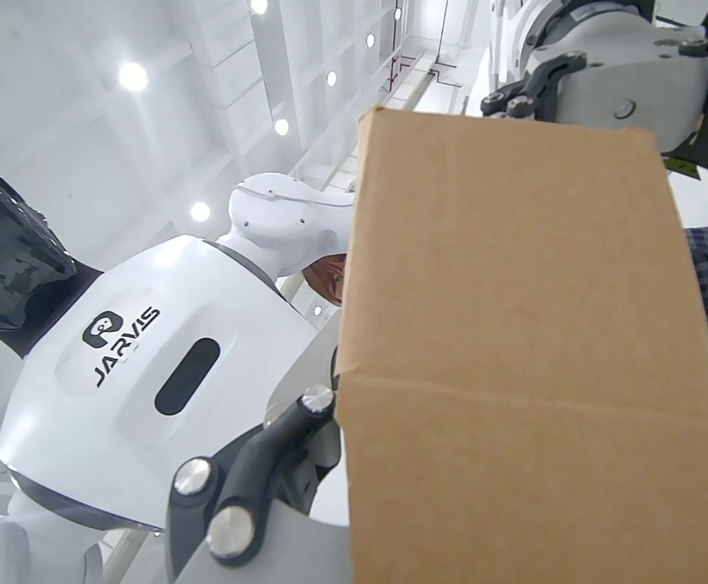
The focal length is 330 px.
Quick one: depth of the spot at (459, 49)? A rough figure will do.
Around 21 feet.

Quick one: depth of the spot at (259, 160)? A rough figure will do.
Around 16 feet.

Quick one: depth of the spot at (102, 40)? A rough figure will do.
Around 11 feet.

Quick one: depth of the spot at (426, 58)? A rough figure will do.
Around 21 feet.

